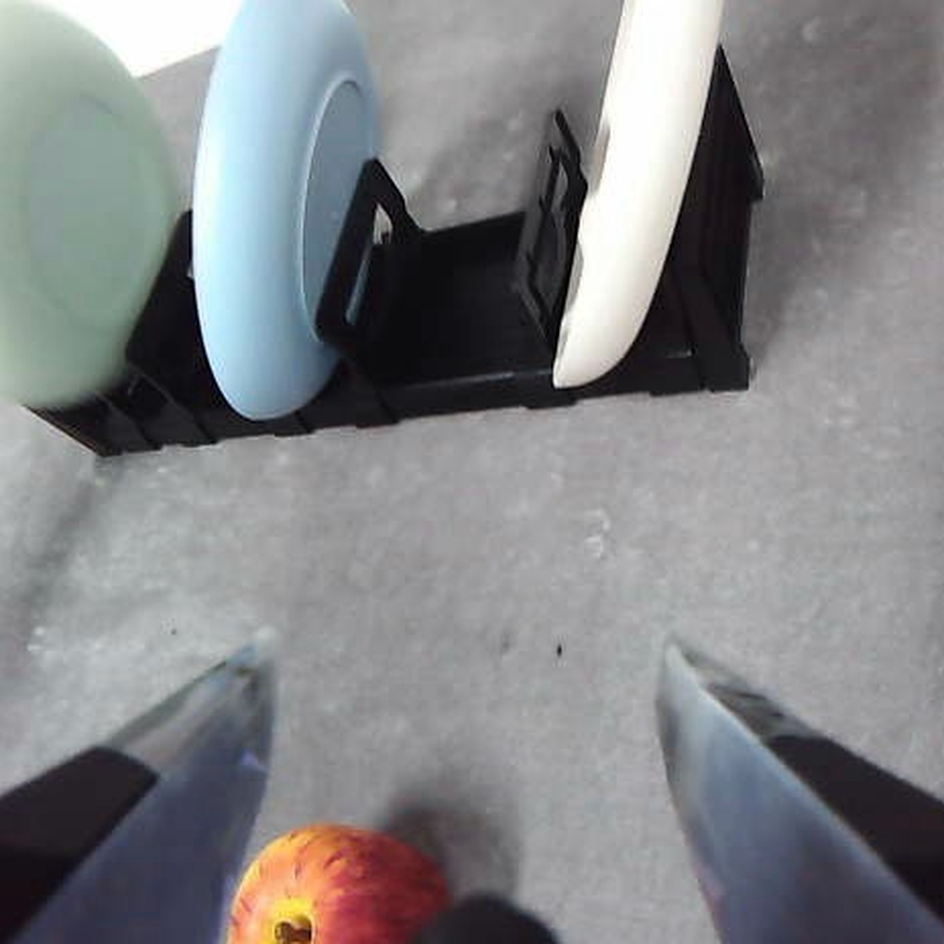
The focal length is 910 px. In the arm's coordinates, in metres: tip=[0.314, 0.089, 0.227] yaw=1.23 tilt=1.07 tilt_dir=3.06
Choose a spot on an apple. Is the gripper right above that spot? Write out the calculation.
Apple: pixel (326, 908)
Spot straight below the gripper: (752, 939)
Gap right in the picture ≈ -0.119 m
Gap up in the picture ≈ 0.008 m
Picture right, in the arm's axes = (cos(yaw), sin(yaw)) = (cos(1.23), sin(1.23)) = (0.334, 0.942)
Picture up, in the arm's axes = (-sin(yaw), cos(yaw)) = (-0.942, 0.334)
Move = gap right × picture right + gap up × picture up = -0.119 × (0.334, 0.942) + 0.008 × (-0.942, 0.334) = (-0.047, -0.109) m
New position = tip + move = (0.314, 0.089) + (-0.047, -0.109) = (0.267, -0.020) m
Length of the move = √((-0.047)² + (-0.109)²) = 0.119 m
Lined up (within 0.02 m)? 0.119 ≥ 0.02, so no
